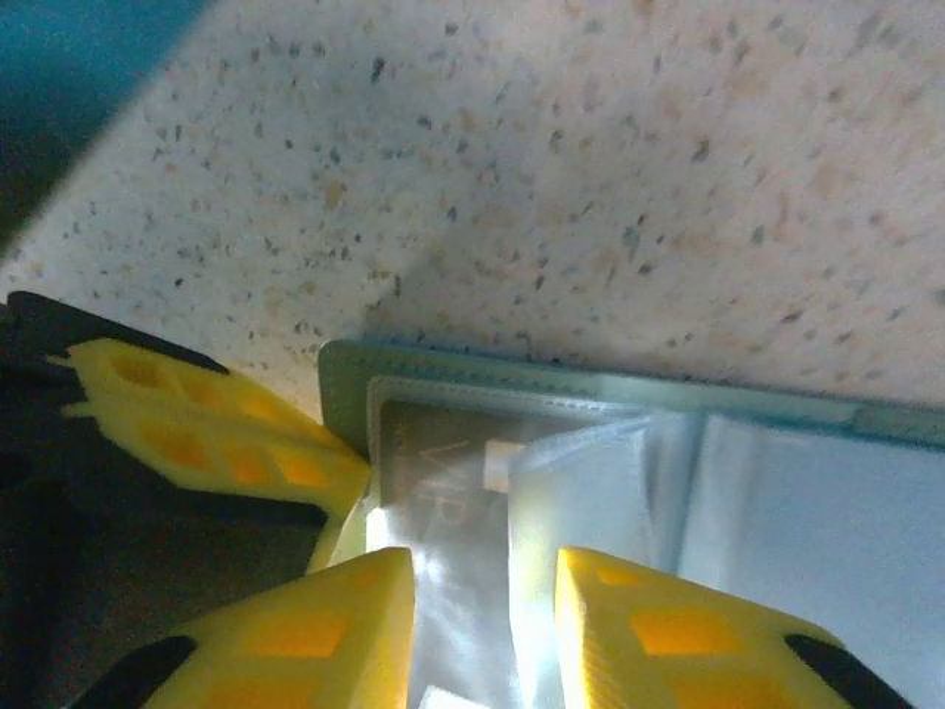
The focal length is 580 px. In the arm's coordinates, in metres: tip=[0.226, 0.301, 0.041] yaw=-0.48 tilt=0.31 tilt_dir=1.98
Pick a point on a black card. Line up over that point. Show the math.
Black card: pixel (439, 452)
Going straight down, the gripper lands at: (510, 507)
Offset right in the picture: about -0.016 m
Offset up in the picture: about 0.009 m
Picture right, in the arm's axes = (cos(yaw), sin(yaw)) = (cos(-0.48), sin(-0.48)) = (0.887, -0.462)
Picture up, in the arm's axes = (-sin(yaw), cos(yaw)) = (0.462, 0.887)
Move = offset right * picture right + offset up * picture up = -0.016 * (0.887, -0.462) + 0.009 * (0.462, 0.887) = (-0.010, 0.015) m
Goal = tip + move = (0.226, 0.301) + (-0.010, 0.015) = (0.216, 0.316) m
Distance to move = sqrt((-0.010)^2 + 0.015^2) = 0.018 m
Lined up before moving (within 0.02 m)? 0.018 < 0.02, so yes
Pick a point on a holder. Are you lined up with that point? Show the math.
Holder: pixel (344, 381)
Going straight down, the gripper lands at: (510, 507)
Offset right in the picture: about -0.036 m
Offset up in the picture: about 0.022 m
Picture right, in the arm's axes = (cos(yaw), sin(yaw)) = (cos(-0.48), sin(-0.48)) = (0.887, -0.462)
Picture up, in the arm's axes = (-sin(yaw), cos(yaw)) = (0.462, 0.887)
Move = offset right * picture right + offset up * picture up = -0.036 * (0.887, -0.462) + 0.022 * (0.462, 0.887) = (-0.022, 0.036) m
Goal = tip + move = (0.226, 0.301) + (-0.022, 0.036) = (0.204, 0.337) m
Distance to move = sqrt((-0.022)^2 + 0.036^2) = 0.042 m
Lined up (within 0.02 m)? 0.042 >= 0.02, so no
